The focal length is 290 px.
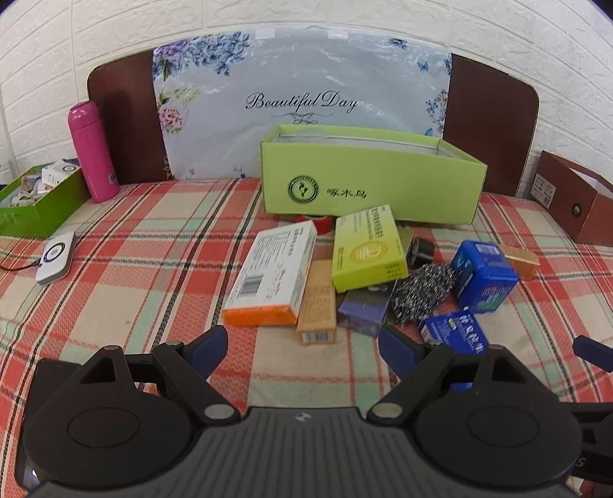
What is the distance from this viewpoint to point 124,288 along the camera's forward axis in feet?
0.89

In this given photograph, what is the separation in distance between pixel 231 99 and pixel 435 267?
0.38m

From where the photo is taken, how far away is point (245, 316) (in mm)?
231

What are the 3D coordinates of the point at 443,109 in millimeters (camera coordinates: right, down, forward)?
(233, -247, 383)

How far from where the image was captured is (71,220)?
384 mm

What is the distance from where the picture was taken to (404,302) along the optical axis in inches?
8.97

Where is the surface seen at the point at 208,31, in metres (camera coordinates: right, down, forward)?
(-0.150, -0.364, 0.329)

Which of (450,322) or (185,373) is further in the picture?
(450,322)

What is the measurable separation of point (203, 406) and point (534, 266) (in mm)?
381

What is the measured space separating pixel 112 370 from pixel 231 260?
232 millimetres

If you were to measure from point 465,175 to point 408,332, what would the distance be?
0.20 m

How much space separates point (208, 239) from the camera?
0.33m

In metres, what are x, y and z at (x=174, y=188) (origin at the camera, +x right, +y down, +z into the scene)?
(-0.217, -0.120, 0.440)

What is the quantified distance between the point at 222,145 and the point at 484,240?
1.437 feet

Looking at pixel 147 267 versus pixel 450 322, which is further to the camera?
pixel 147 267

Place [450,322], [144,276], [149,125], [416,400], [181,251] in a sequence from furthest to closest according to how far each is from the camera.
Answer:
1. [149,125]
2. [181,251]
3. [144,276]
4. [450,322]
5. [416,400]

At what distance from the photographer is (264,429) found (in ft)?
0.18

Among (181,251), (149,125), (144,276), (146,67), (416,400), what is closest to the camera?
(416,400)

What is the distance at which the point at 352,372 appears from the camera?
0.21 m

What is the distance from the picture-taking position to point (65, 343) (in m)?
0.21

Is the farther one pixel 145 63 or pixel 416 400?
pixel 145 63

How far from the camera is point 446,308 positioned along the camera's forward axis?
0.26 meters

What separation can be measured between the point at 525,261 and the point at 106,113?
2.336 feet
